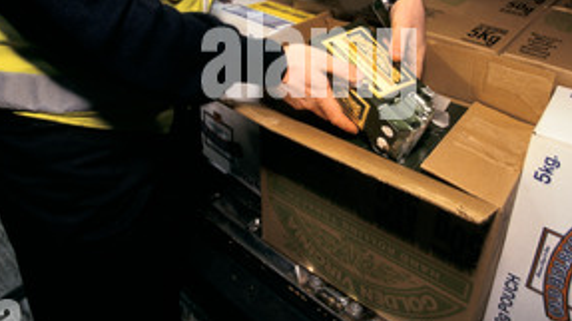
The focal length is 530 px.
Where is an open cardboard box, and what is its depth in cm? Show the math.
Pixel: (393, 214)
Opposite edges: (238, 110), (493, 262)
Apparent span = sqrt((493 - 238)**2 + (262 - 110)**2) = 297 px
Physical span ~ 42.6 cm
Distance from the camera = focal length * physical span / apparent span = 530 * 42.6 / 297 = 76.0 cm
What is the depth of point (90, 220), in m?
0.663
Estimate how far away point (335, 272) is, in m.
0.884
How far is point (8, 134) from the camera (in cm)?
61.6
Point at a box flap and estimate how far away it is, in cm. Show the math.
Pixel: (373, 164)
Opposite edges: (238, 106), (491, 216)
Apparent span = sqrt((491 - 238)**2 + (216 - 106)**2) = 276 px
Physical span ~ 32.1 cm
Distance from the camera = focal length * physical span / apparent span = 530 * 32.1 / 276 = 61.6 cm
